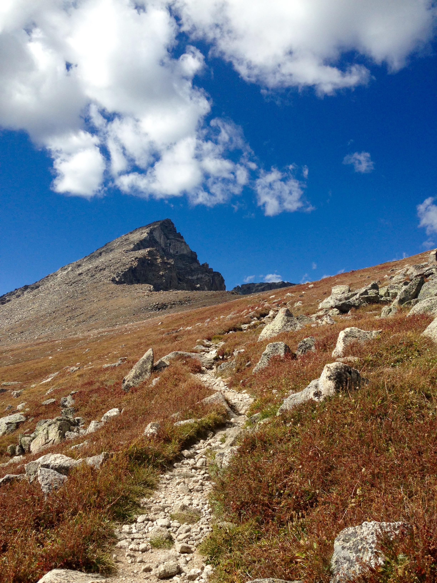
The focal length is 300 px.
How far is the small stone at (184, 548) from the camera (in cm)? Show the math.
Opposite edges: (175, 548), (191, 548)
True size ≈ 29.7 cm
Size in the image = 191 − 175 = 16 px
Distance from the camera = focal length × true size ÷ size in the image = 300 × 29.7 ÷ 16 = 556.9 cm
